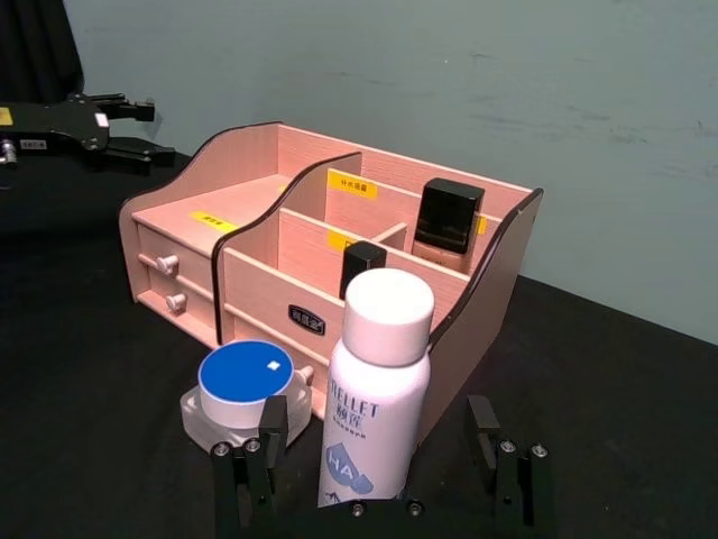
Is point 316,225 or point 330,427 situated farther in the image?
point 316,225

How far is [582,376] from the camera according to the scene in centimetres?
36.2

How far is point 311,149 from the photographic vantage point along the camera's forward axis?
1.462 ft

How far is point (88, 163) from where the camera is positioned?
1.260 ft

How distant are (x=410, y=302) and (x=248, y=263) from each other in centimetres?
15.6

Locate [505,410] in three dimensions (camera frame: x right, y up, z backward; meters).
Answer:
(0.109, -0.103, -0.322)

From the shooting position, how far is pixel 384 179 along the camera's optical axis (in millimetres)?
410

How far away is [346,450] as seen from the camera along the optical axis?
0.194m

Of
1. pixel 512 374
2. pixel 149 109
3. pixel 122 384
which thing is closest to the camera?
pixel 122 384

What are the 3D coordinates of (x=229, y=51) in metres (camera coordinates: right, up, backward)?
(-0.191, 0.329, -0.660)

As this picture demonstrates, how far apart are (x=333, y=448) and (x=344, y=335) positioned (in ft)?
0.192

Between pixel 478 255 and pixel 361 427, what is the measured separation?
180 millimetres

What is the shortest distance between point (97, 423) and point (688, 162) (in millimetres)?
520

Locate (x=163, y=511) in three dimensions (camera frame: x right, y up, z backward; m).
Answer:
(-0.103, -0.129, -0.234)

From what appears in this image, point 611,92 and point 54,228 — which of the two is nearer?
point 611,92

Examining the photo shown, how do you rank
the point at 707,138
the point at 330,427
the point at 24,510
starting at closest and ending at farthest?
the point at 330,427, the point at 24,510, the point at 707,138

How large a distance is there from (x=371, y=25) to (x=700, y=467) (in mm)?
523

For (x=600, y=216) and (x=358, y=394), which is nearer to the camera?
(x=358, y=394)

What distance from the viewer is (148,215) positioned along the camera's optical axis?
0.360 m

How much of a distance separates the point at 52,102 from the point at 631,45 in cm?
99.4

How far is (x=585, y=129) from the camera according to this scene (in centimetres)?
43.5

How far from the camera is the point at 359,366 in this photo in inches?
6.89

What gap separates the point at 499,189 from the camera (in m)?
0.351
